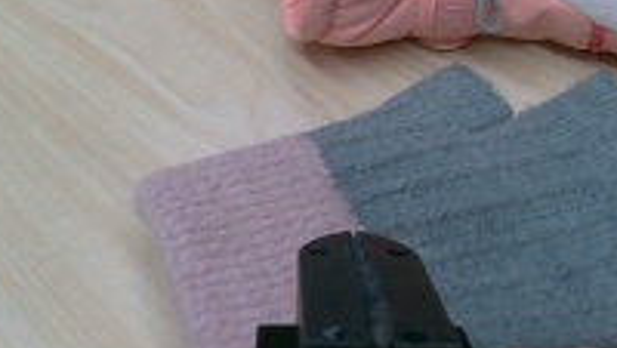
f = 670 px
How much distance lies between point (510,192) and point (53,217), point to point? I need it in metres. Leave out the unit.
Answer: 0.135
What distance separates point (414,340) from the camera? I need it in metres. Leave out the unit.
Answer: 0.075
how far between point (183,229) and point (559,152)
I need it in metres. Leave out the unit.
Answer: 0.111
